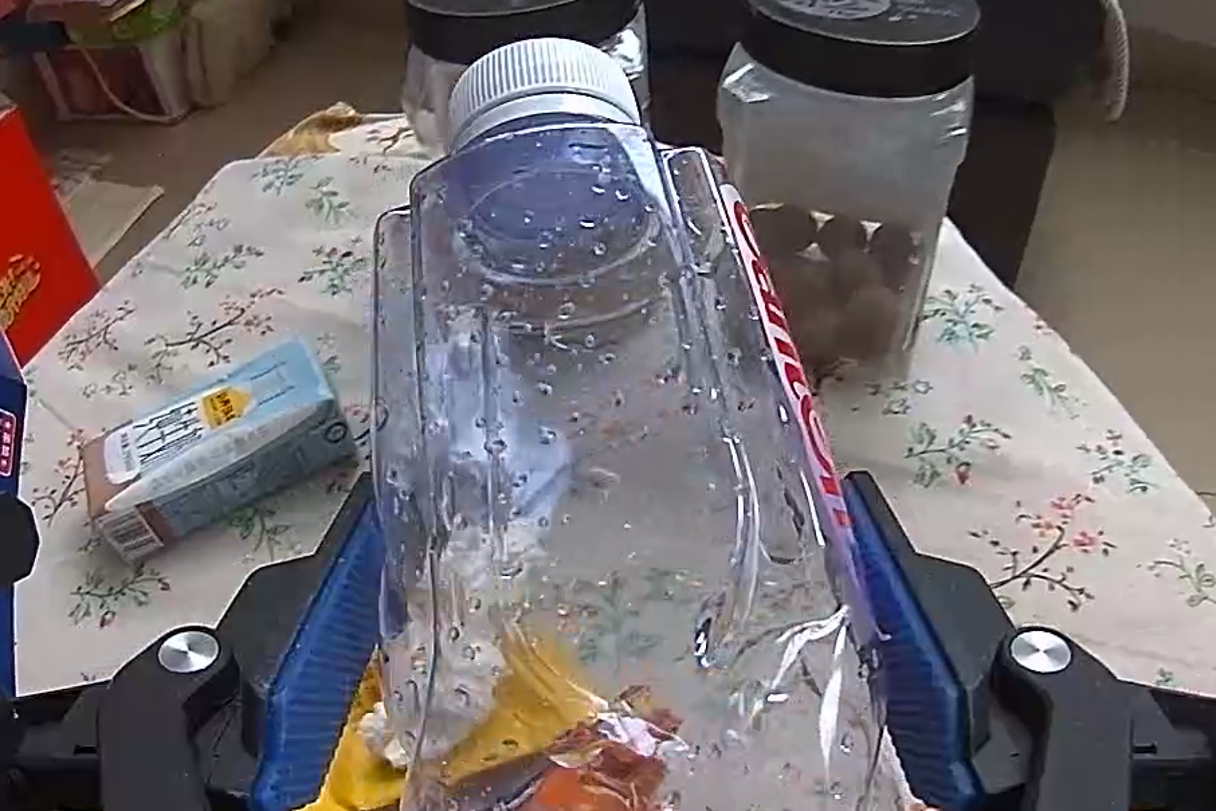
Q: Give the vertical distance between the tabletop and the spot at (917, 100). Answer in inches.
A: 5.3
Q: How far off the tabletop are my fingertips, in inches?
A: 6.3
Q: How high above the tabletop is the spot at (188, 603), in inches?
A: 0.0
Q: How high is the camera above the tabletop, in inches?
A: 10.8
